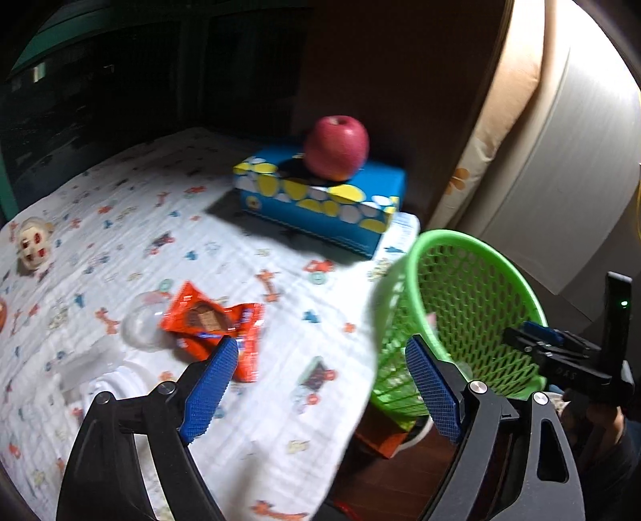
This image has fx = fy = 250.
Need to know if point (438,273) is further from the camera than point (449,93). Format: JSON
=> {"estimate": true}
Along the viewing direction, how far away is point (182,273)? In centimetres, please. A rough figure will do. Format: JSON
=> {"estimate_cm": 28}
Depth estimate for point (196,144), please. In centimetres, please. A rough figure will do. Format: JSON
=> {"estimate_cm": 54}
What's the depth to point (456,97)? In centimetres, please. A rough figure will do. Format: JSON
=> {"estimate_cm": 26}
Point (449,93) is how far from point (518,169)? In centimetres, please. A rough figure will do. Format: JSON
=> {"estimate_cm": 36}
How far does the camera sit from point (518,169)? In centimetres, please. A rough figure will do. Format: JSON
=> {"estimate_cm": 43}
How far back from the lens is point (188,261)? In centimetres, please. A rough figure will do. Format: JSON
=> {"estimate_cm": 30}
